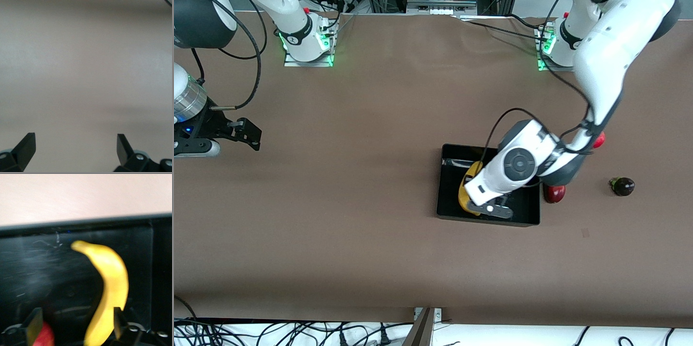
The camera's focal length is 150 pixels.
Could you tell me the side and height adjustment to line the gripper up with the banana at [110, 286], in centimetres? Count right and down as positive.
[4.6, -1.3]
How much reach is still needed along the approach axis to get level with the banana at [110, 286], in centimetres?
5.9
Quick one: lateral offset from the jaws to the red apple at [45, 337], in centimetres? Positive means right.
-5.8
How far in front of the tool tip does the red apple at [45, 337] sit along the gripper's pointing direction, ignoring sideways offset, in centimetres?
6.5
